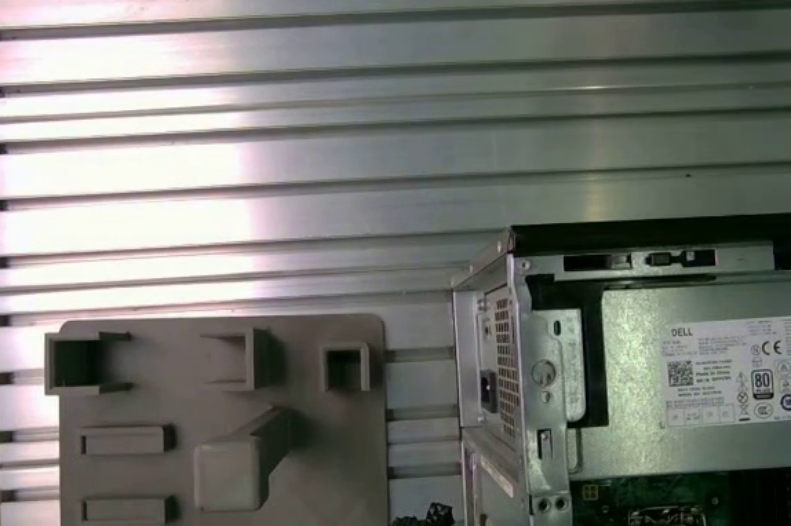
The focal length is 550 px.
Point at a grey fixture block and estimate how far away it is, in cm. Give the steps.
Location: (101, 441)
Edges: (80, 442), (171, 439)
Apparent size = √((171 - 80)² + (442 - 439)²) = 91 px
Real size ≈ 5.9 cm
Depth = focal length · real size / apparent size = 550 · 5.9 / 91 = 35.7 cm
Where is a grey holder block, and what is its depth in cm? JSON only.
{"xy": [236, 464], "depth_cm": 22.7}
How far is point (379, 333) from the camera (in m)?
0.371
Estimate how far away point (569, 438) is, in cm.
21.7
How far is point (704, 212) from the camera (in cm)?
38.2
